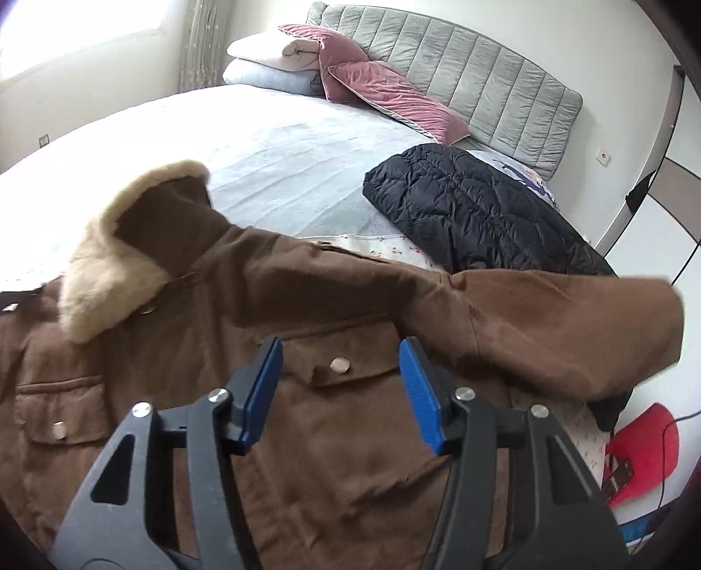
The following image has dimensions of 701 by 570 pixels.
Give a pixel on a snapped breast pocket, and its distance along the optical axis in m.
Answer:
[338,368], 0.184 m

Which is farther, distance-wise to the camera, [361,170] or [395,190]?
[361,170]

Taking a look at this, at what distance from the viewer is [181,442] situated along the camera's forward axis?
0.061 meters

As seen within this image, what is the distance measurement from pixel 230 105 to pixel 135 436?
1008 millimetres

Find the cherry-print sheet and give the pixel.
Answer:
(386, 247)

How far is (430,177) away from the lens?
35.6 centimetres

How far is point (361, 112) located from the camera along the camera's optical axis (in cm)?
94.4

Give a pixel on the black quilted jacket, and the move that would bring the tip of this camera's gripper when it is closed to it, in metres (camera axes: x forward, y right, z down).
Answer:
[478, 215], offset (0.183, 0.179, -0.121)

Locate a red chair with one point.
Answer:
(643,451)

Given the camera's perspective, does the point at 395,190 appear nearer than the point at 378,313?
No

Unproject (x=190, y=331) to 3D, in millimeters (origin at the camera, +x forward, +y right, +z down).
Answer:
(168, -108, 36)

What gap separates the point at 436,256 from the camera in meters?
0.335

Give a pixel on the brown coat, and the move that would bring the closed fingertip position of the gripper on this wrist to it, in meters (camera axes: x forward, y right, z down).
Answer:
(306, 439), offset (0.016, -0.022, 0.064)

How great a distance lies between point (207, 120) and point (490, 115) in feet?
3.943

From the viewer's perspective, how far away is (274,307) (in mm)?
197

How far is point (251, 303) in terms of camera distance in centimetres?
19.3

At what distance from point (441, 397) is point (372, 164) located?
23.73 inches

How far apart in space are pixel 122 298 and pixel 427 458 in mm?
256

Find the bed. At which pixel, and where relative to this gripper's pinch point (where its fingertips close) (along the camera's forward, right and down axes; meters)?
(272, 144), offset (0.427, -0.161, -0.353)

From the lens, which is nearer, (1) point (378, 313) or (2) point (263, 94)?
(1) point (378, 313)

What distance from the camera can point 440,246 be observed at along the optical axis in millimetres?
323

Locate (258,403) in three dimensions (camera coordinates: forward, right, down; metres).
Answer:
(0.077, -0.027, 0.039)

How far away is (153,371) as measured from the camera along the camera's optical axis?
0.143 metres
